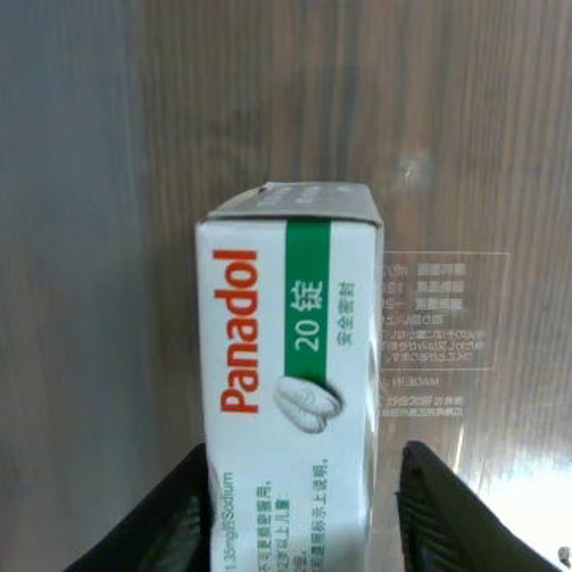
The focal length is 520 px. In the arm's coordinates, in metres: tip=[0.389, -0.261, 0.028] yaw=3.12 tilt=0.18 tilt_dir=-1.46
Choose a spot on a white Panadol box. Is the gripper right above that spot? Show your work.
White Panadol box: pixel (289, 240)
Where the gripper would land: (310, 469)
Gap right in the picture: about -0.002 m
Gap up in the picture: about 0.046 m
Picture right, in the arm's axes = (cos(yaw), sin(yaw)) = (cos(3.12), sin(3.12)) = (-1.000, 0.022)
Picture up, in the arm's axes = (-sin(yaw), cos(yaw)) = (-0.022, -1.000)
Move = gap right * picture right + gap up * picture up = -0.002 * (-1.000, 0.022) + 0.046 * (-0.022, -1.000) = (0.001, -0.046) m
Target = tip + move = (0.389, -0.261) + (0.001, -0.046) = (0.390, -0.307) m
Distance to move = sqrt(0.001^2 + (-0.046)^2) = 0.046 m
Lined up (within 0.02 m)? 0.046 >= 0.02, so no
